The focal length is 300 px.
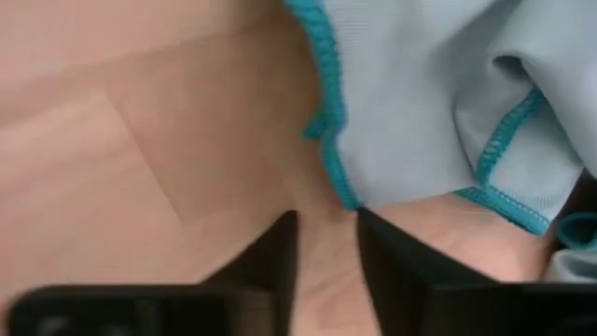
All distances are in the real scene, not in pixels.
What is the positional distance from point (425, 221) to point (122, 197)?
0.375ft

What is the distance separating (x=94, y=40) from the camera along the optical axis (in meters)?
0.08

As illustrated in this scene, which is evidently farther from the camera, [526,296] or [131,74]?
[131,74]

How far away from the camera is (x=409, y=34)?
102mm

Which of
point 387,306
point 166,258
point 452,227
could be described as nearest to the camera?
point 387,306

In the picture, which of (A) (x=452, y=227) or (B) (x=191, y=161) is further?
(A) (x=452, y=227)

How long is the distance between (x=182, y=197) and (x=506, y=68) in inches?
4.72

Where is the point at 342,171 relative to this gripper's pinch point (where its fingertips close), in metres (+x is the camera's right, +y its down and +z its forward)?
(0.004, -0.019, -0.005)

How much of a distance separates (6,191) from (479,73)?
0.15 metres

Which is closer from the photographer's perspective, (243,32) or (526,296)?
(526,296)

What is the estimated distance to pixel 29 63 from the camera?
0.07m

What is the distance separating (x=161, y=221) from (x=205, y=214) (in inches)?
0.52

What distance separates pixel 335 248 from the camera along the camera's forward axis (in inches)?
4.53

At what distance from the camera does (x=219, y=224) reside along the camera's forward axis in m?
0.10

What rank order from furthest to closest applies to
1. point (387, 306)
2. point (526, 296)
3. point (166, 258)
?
point (166, 258), point (387, 306), point (526, 296)

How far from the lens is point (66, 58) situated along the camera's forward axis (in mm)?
77

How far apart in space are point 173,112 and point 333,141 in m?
0.05

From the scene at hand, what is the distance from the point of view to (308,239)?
0.361ft

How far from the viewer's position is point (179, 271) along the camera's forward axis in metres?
0.10

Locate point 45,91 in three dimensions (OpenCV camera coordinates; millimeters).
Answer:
(-67, -20, 78)

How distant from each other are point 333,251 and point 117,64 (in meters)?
0.09

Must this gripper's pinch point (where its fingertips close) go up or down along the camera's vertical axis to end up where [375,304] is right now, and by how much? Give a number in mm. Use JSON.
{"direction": "down", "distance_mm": 19}

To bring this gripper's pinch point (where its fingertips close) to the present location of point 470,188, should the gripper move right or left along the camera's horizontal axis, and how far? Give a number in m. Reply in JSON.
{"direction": "right", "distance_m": 0.058}

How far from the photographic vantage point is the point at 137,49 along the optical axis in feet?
0.26

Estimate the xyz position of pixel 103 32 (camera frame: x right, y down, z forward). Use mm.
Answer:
(-51, -36, 77)

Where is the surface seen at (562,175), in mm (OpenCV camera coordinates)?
(105, 2, 120)

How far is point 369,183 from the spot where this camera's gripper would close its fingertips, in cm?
2.1
